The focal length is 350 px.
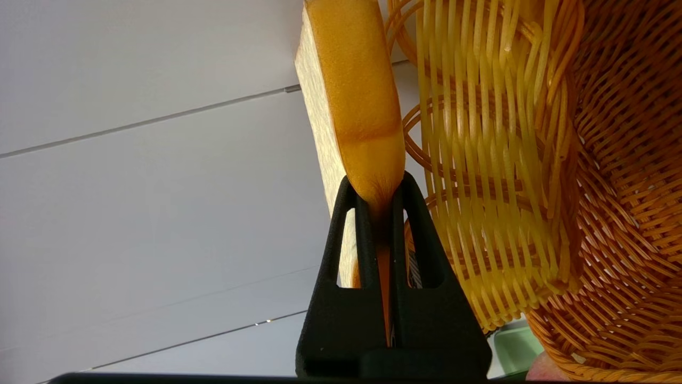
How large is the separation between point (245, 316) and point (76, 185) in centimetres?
65.8

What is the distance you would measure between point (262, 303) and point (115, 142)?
58.8cm

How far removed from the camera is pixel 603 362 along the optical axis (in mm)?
180

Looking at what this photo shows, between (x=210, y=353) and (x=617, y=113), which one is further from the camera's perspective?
(x=210, y=353)

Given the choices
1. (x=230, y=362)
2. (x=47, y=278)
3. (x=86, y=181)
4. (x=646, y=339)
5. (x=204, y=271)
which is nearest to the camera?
(x=646, y=339)

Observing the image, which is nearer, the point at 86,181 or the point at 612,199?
the point at 612,199

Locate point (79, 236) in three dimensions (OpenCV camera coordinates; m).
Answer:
(-0.272, 0.043, 0.352)

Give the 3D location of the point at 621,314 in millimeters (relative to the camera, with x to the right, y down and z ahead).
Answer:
(158, 68, 195)

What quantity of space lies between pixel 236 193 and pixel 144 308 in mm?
399

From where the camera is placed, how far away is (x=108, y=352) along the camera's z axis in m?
0.885

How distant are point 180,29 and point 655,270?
30.7 centimetres

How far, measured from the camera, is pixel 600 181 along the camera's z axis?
0.232 meters

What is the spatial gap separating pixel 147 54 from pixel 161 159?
99 mm

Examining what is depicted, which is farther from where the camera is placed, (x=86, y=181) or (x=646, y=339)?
(x=86, y=181)

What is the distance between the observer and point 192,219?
1.231 ft

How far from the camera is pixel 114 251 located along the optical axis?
0.397m

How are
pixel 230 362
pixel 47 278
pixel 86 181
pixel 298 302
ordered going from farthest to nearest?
pixel 230 362 → pixel 298 302 → pixel 47 278 → pixel 86 181

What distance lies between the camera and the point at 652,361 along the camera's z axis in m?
0.160

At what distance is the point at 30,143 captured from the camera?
238 mm

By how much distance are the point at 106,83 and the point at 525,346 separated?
488mm

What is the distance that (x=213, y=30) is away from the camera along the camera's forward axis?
0.201 metres

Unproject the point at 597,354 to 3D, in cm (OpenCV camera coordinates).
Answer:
(13.8, 8.7, 18.6)

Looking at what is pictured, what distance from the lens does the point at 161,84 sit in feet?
0.742
